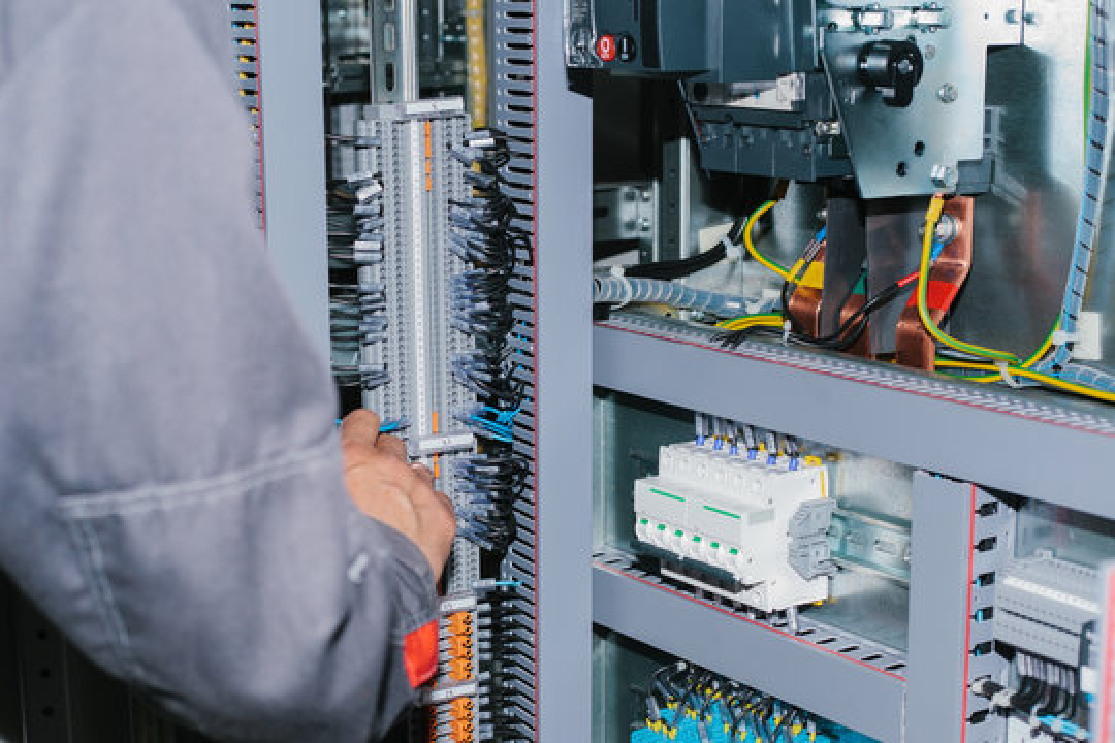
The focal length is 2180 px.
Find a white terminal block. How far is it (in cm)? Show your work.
Location: (731, 521)
Edges: (647, 477), (826, 576)
Size in the image = √((826 - 647)² + (576 - 477)²) = 205 px
Physical size ≈ 13.5 cm
Distance = focal length · physical size / size in the image = 2180 · 13.5 / 205 = 143.6 cm
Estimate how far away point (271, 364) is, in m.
0.920
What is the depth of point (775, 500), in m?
1.417
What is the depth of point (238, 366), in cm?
91.2
